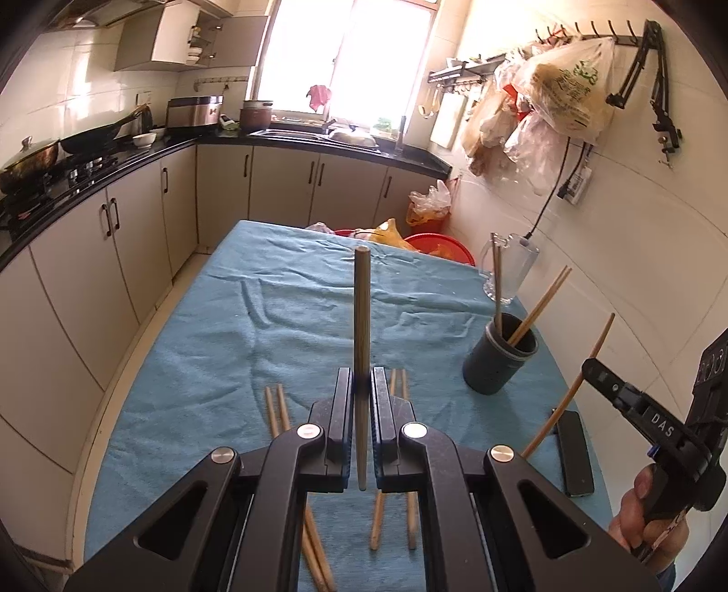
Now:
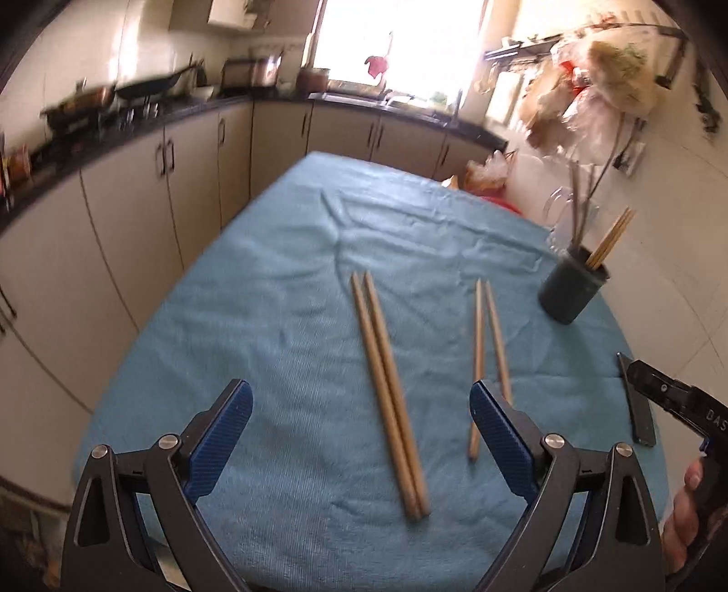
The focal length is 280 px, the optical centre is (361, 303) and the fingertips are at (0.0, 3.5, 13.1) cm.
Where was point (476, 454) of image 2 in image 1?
[377, 544]
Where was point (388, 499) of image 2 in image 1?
[303, 580]
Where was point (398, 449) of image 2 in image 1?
[306, 547]
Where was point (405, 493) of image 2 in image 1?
[314, 577]
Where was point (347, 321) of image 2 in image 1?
[263, 438]
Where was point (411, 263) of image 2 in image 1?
[325, 362]
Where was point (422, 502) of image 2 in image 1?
[328, 583]
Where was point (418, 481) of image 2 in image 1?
[324, 569]
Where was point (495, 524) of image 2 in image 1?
out of view
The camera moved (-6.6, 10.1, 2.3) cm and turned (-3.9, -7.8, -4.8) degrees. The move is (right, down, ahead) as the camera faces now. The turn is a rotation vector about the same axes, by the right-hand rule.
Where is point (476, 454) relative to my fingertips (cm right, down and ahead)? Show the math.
Match in image 1: (377, 544)
Lens distortion: too large to triangulate
Depth ~ 18.3 cm
Right of the camera ~ 9.0 cm
Down from the camera ~ 11.8 cm
From the fingertips = (right, down, depth) - fingertips = (9.0, 11.8, 18.3) - (0.0, 3.5, 13.1) = (9.0, 8.3, 5.2) cm
Would closing now pinch that exact spot? no
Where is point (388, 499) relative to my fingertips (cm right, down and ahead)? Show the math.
Match in image 1: (303, 580)
Lens distortion: too large to triangulate
Depth ~ 14.9 cm
Right of the camera ~ 1.7 cm
Down from the camera ~ 12.7 cm
From the fingertips = (right, down, depth) - fingertips = (1.7, 12.7, 14.9) - (0.0, 3.5, 13.1) = (1.7, 9.2, 1.8) cm
Would closing now pinch that exact spot? no
